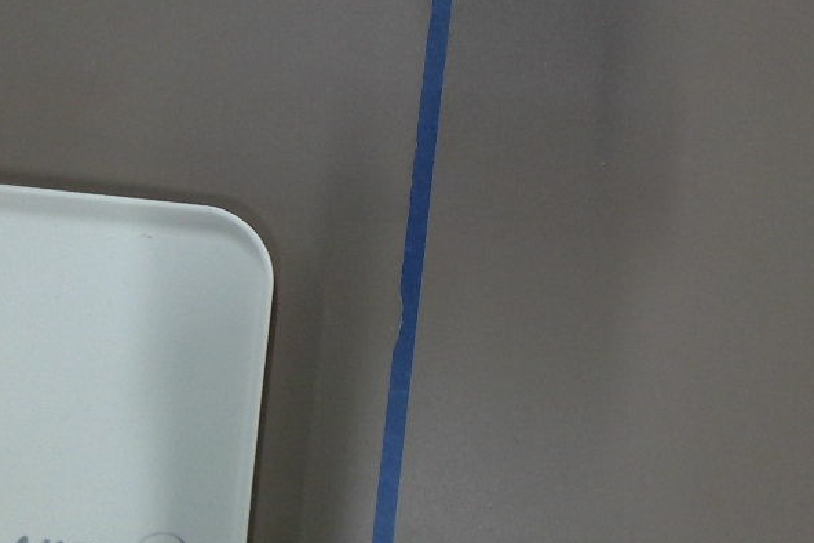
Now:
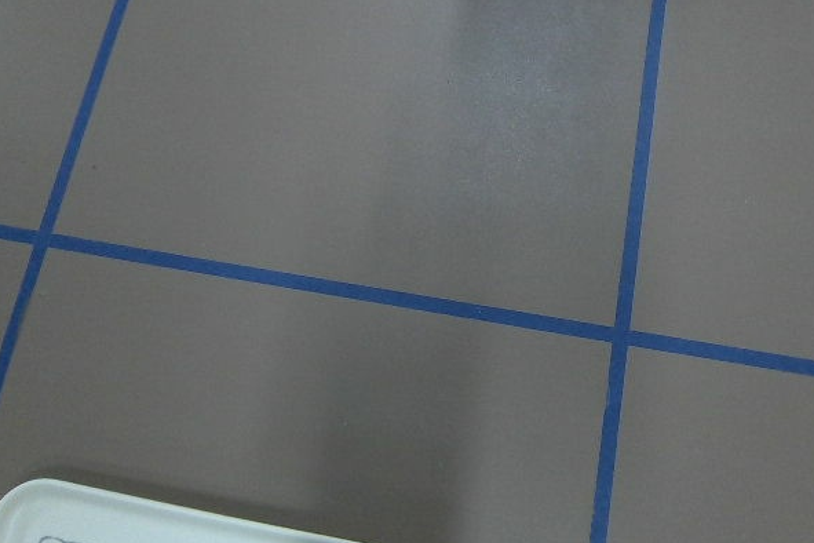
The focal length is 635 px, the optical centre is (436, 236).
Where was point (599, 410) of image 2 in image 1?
[421, 20]
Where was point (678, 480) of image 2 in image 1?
[521, 100]
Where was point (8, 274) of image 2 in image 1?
out of view
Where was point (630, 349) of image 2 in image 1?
out of view
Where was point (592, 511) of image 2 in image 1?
[414, 145]
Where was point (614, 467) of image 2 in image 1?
[441, 90]
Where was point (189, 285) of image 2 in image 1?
out of view
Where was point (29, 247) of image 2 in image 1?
out of view
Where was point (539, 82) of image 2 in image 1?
out of view
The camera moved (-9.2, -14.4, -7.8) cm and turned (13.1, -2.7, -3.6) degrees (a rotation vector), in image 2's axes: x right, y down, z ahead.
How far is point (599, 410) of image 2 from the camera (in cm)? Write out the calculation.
In image 1: (421, 20)
Lens distortion: small
With the camera's turn undone = (421, 20) rotated by (-13.1, 2.7, 3.6) degrees = (460, 173)
Shift in y = 173 - 410 = -237 px
Pixels from centre = 173 - 236 = -63 px
Depth = (focal length × move down - pixels from centre × move ahead) / shift = (635 × (-14.4) - (-63) × (-7.8)) / (-237) = (-9144 - 491.4) / (-237) = -9635.4 / (-237) = 40.7 cm
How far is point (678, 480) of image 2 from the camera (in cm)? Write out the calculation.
In image 1: (521, 100)
Lens distortion: small
With the camera's turn undone = (521, 100) rotated by (-13.1, 2.7, 3.6) degrees = (553, 253)
Shift in y = 253 - 480 = -227 px
Pixels from centre = 253 - 236 = 17 px
Depth = (focal length × move down - pixels from centre × move ahead) / shift = (635 × (-14.4) - 17 × (-7.8)) / (-227) = (-9144 - (-132.6)) / (-227) = -9011.4 / (-227) = 39.7 cm
